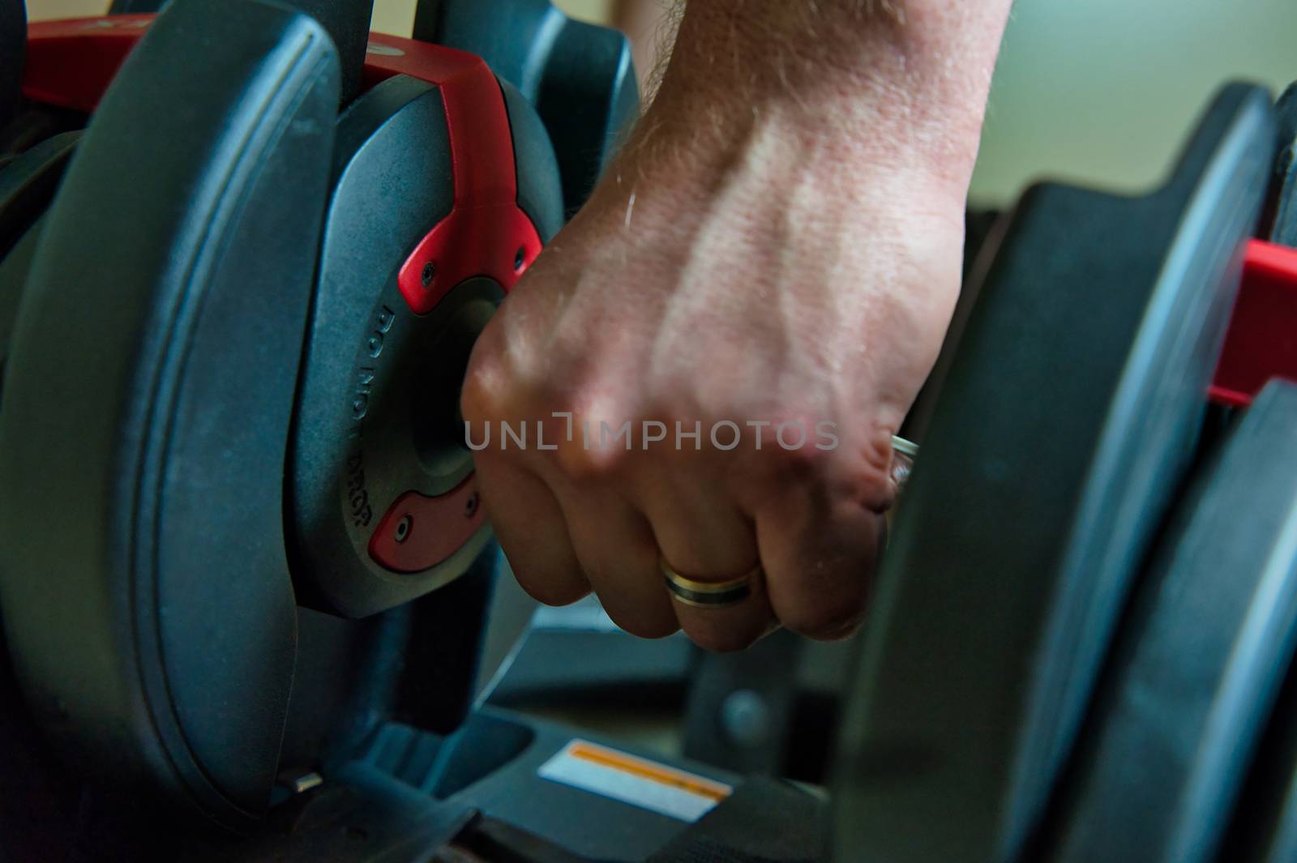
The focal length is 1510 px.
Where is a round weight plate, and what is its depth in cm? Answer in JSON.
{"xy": [405, 339], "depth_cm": 38.8}
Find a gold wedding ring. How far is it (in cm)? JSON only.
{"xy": [708, 588], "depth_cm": 36.2}
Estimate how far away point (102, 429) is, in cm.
31.3
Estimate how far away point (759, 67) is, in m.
0.35
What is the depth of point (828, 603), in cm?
35.1
